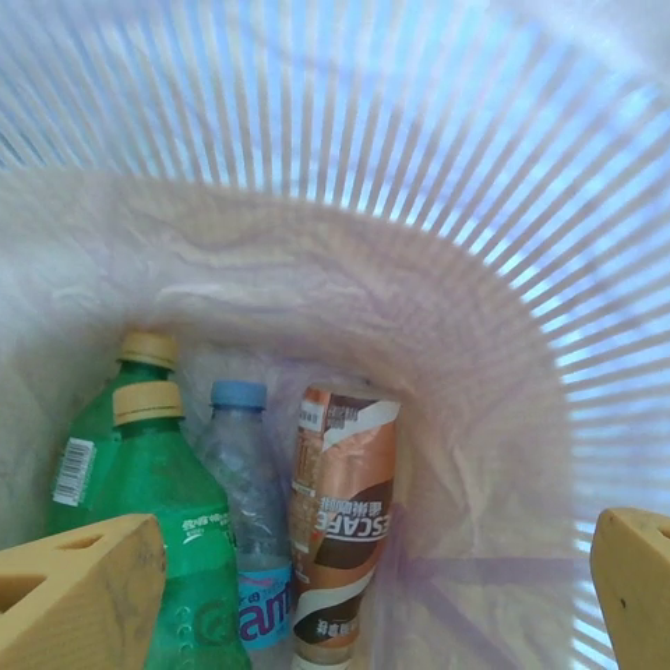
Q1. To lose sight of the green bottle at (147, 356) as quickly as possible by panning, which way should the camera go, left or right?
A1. Right

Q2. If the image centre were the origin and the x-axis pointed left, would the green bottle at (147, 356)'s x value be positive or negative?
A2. Positive

